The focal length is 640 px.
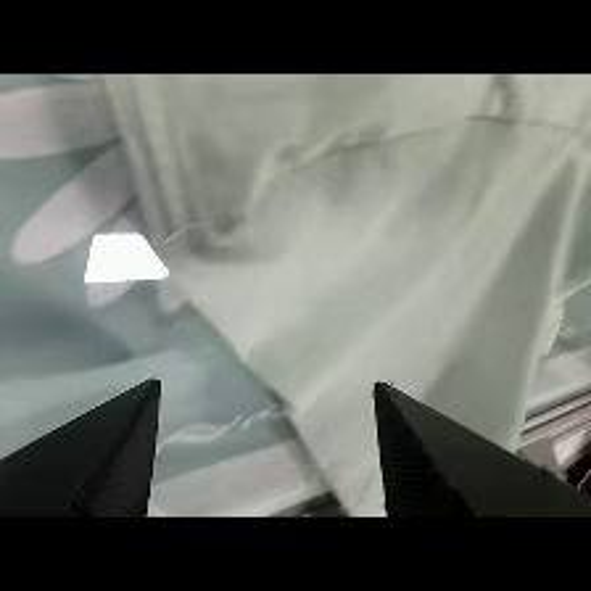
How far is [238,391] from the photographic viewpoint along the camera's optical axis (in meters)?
0.22

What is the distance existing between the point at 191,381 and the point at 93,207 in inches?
2.93

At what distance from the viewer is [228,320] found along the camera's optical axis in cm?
19.1

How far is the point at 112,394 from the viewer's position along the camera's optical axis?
180mm

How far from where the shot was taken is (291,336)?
21.5 cm

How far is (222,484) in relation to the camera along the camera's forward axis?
24.5 centimetres

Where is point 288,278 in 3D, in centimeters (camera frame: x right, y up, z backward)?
(0.4, 0.8, -19.5)

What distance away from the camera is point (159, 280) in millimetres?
165

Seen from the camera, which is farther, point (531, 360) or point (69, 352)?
point (531, 360)

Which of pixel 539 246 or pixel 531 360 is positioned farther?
pixel 531 360

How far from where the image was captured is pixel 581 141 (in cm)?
24.9

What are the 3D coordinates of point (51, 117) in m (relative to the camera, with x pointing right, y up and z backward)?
(-0.044, 0.037, -0.123)

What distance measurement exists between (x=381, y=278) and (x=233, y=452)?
0.08 metres

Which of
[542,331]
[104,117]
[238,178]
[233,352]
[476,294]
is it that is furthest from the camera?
[542,331]

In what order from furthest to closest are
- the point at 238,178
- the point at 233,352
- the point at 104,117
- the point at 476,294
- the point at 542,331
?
the point at 542,331 → the point at 476,294 → the point at 233,352 → the point at 238,178 → the point at 104,117

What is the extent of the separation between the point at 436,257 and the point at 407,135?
0.204 feet

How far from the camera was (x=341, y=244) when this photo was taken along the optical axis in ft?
0.66

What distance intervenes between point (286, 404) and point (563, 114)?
14.7cm

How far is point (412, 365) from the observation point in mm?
280

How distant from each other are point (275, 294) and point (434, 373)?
0.428ft

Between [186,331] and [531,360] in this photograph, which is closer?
[186,331]

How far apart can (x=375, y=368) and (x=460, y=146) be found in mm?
97

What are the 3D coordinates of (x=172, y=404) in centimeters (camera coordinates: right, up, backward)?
(-3.2, -3.1, -19.9)
